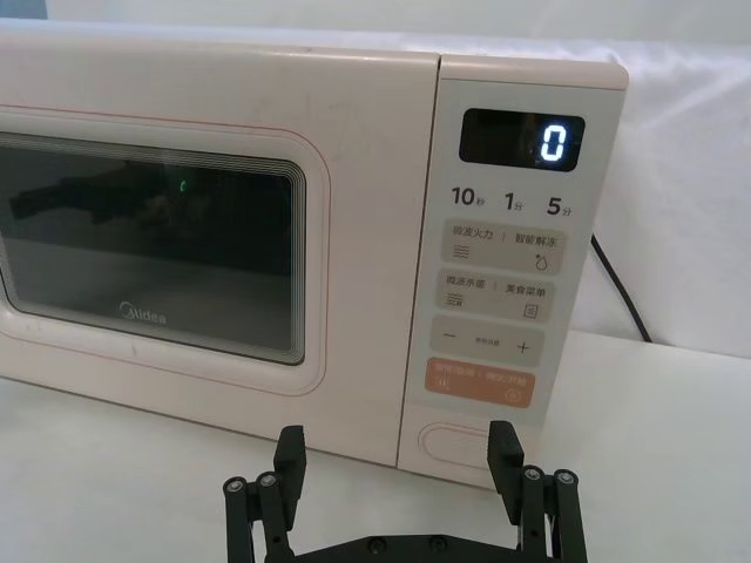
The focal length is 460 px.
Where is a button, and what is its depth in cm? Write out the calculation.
Pixel: (460, 337)
Edges: (430, 332), (541, 349)
Size in the image = sqrt((541 - 430)^2 + (349 - 332)^2) = 112 px
Actual size: about 5.8 cm
Distance = focal length * actual size / size in the image = 460 * 5.8 / 112 = 23.8 cm
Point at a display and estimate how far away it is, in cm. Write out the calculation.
Pixel: (520, 140)
Edges: (461, 134), (580, 144)
Size in the image = sqrt((580 - 461)^2 + (144 - 134)^2) = 119 px
Actual size: about 5.3 cm
Distance = focal length * actual size / size in the image = 460 * 5.3 / 119 = 20.5 cm
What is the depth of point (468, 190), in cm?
22.1
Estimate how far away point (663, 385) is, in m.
0.435
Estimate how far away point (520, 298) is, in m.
0.235
